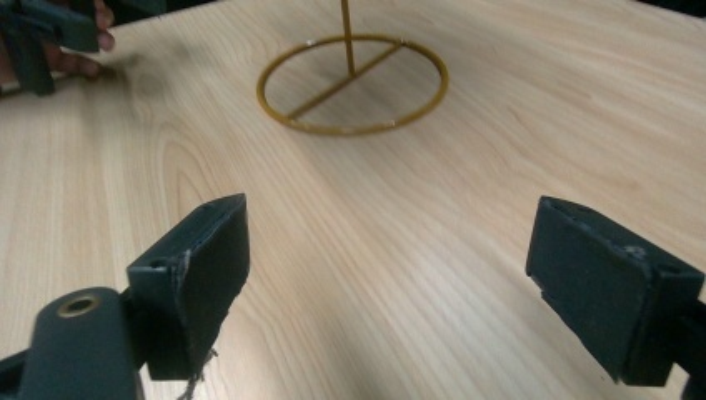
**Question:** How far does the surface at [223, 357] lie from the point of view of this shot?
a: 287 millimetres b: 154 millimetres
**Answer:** b

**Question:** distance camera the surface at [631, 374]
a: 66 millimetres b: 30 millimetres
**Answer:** a

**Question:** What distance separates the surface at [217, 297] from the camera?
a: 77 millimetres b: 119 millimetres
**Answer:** a

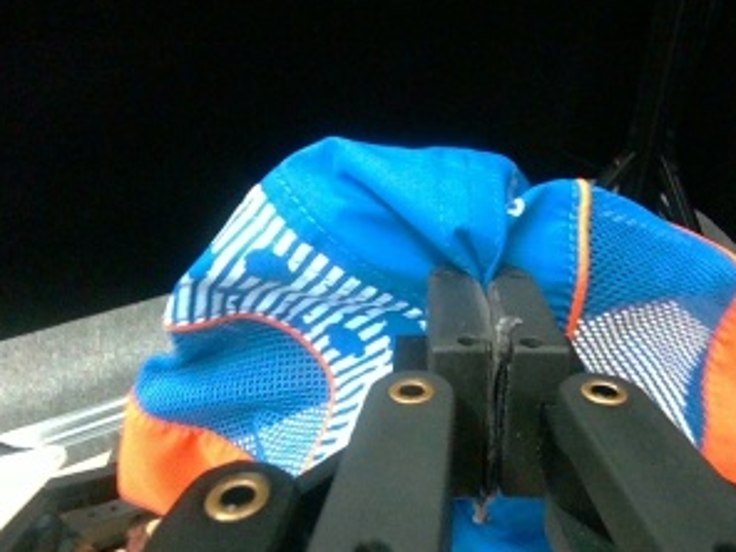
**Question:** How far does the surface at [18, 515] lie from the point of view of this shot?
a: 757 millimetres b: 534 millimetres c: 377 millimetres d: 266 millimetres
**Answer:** d

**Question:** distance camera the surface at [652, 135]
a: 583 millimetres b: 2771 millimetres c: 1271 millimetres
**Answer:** c

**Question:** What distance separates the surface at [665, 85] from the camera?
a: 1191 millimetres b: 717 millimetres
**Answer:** a

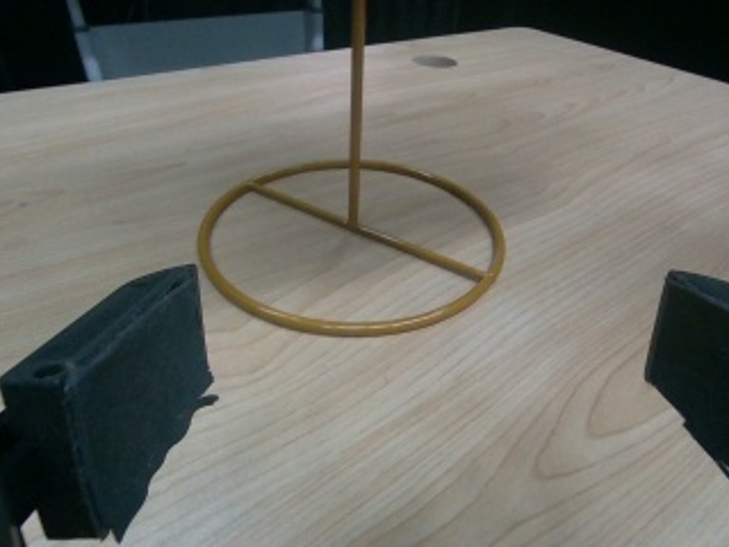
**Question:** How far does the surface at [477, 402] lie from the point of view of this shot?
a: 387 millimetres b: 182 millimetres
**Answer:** b

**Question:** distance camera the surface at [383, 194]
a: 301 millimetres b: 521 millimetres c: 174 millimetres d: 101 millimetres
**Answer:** a

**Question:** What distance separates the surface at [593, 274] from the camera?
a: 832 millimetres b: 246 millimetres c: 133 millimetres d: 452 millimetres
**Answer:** b

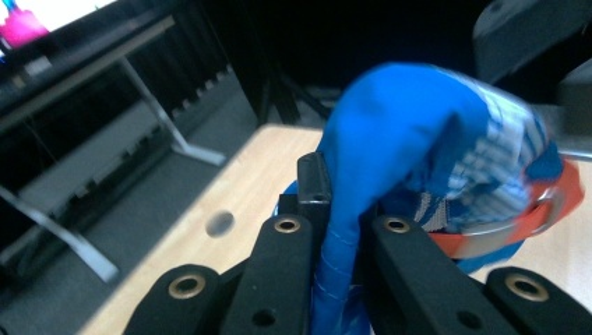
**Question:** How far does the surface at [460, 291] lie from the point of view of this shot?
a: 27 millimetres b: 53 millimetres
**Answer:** b

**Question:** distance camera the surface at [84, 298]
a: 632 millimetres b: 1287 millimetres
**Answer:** b

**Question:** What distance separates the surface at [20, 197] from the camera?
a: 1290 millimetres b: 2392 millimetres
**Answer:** a

